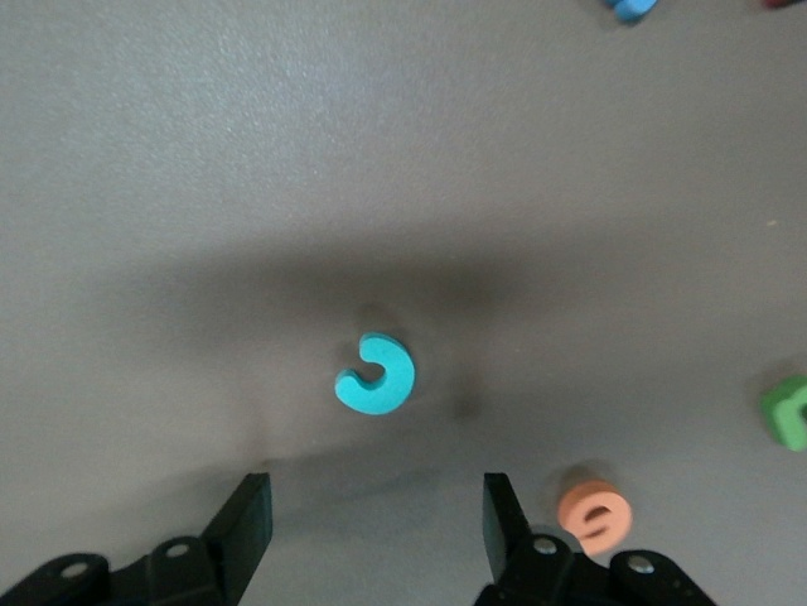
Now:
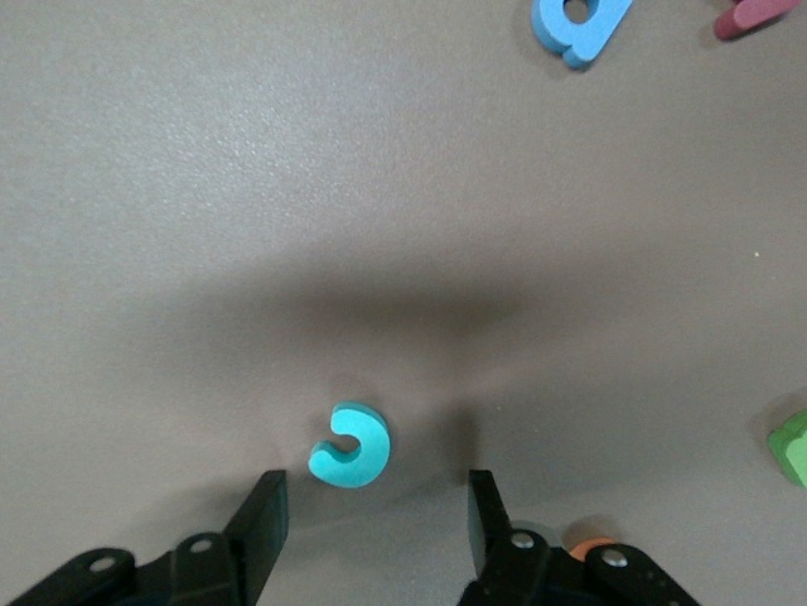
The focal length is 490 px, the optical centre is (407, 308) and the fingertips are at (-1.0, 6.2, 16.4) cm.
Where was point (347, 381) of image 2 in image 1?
[376, 313]
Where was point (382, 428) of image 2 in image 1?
[408, 359]
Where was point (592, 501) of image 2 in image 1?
[592, 449]
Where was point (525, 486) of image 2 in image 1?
[533, 428]
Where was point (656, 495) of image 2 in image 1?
[652, 446]
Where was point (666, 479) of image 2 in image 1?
[663, 432]
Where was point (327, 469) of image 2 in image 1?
[352, 395]
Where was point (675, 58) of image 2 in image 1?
[720, 20]
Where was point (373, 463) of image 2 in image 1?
[397, 392]
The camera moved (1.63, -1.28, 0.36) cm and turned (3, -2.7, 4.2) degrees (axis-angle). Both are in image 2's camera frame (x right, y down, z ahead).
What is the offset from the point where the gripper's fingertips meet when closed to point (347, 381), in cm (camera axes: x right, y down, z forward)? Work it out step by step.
In image 1: (376, 313)
Lens distortion: small
Corrected for the turn = (376, 313) rotated by (-3, 2.7, -4.2) degrees = (400, 340)
Disparity in x = 400 - 347 = 53 px
Pixels from centre = 400 - 407 = -7 px
Depth = (focal length * move right - pixels from centre * move ahead) / disparity = (490 * 1.63 - (-7) * 0.36) / 53 = (798.7 - (-2.52)) / 53 = 801.22 / 53 = 15.1 cm
Right of the camera = (x - centre x) * depth / focal length = (347 - 407) * 15.1 / 490 = -1.8 cm
Down from the camera = (y - centre y) * depth / focal length = (381 - 308) * 15.1 / 490 = 2.2 cm
Offset = (right, down, depth) - fingertips = (-1.8, 2.2, 15.1) - (-1.0, 6.2, 16.4) = (-0.8, -4.0, -1.3) cm
Between the fingers? no
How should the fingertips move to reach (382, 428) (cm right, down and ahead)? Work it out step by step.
In image 1: (408, 359)
Lens distortion: small
Corrected for the turn = (408, 359) rotated by (-3, 2.7, -4.2) degrees = (436, 384)
Disparity in x = 436 - 382 = 54 px
Pixels from centre = 436 - 407 = 29 px
Depth = (focal length * move right - pixels from centre * move ahead) / disparity = (490 * 1.63 - 29 * 0.36) / 54 = (798.7 - 10.44) / 54 = 788.26 / 54 = 14.6 cm
Right of the camera = (x - centre x) * depth / focal length = (382 - 407) * 14.6 / 490 = -0.7 cm
Down from the camera = (y - centre y) * depth / focal length = (428 - 308) * 14.6 / 490 = 3.6 cm
Offset = (right, down, depth) - fingertips = (-0.7, 3.6, 14.6) - (-1.0, 6.2, 16.4) = (0.3, -2.6, -1.8) cm
Between the fingers? no
